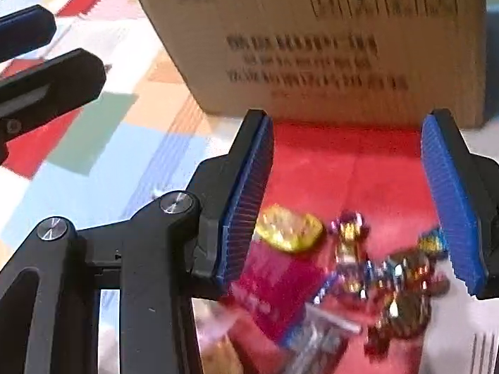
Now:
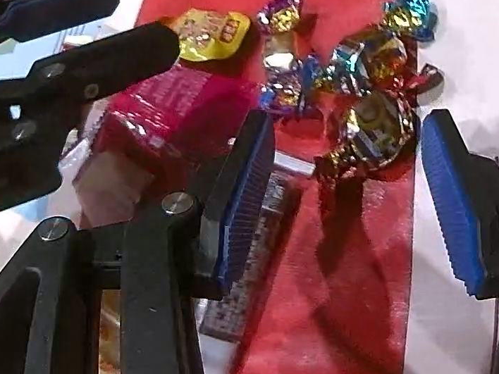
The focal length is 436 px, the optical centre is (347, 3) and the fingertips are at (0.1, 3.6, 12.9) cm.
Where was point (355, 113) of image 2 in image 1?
[393, 299]
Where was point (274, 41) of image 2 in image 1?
[343, 247]
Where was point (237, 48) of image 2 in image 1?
[312, 243]
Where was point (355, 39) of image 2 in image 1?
[398, 254]
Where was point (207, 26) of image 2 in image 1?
[291, 224]
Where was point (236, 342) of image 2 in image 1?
out of view
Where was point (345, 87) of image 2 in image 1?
[388, 285]
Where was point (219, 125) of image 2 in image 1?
[299, 296]
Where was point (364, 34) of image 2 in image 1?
[404, 252]
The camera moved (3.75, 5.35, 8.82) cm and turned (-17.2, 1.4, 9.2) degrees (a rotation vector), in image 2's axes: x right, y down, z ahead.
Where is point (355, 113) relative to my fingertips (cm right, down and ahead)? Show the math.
Same point in image 1: (393, 299)
Lens distortion: too large to triangulate
Depth by eye: about 13.6 cm
Right of the camera = (x - centre x) * depth / focal length = (355 - 347) * 13.6 / 436 = 0.2 cm
Down from the camera = (y - centre y) * depth / focal length = (113 - 3) * 13.6 / 436 = 3.4 cm
Offset = (right, down, depth) - fingertips = (0.2, 3.4, 13.6) - (0.1, 3.6, 12.9) = (0.1, -0.2, 0.7) cm
Would closing now pinch that exact spot? maybe
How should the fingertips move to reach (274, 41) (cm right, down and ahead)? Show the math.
Same point in image 1: (343, 247)
Lens distortion: too large to triangulate
Depth by eye: about 16.8 cm
Right of the camera = (x - centre x) * depth / focal length = (274 - 347) * 16.8 / 436 = -2.8 cm
Down from the camera = (y - centre y) * depth / focal length = (41 - 3) * 16.8 / 436 = 1.5 cm
Offset = (right, down, depth) - fingertips = (-2.8, 1.5, 16.8) - (0.1, 3.6, 12.9) = (-2.9, -2.1, 3.9) cm
Would closing now pinch that exact spot? no
